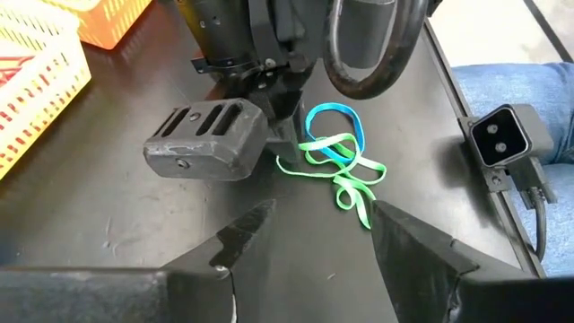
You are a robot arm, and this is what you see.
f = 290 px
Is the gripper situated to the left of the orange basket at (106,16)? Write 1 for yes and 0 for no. 0
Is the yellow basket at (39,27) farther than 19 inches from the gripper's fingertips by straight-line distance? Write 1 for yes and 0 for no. 0
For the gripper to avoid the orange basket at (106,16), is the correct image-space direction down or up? down
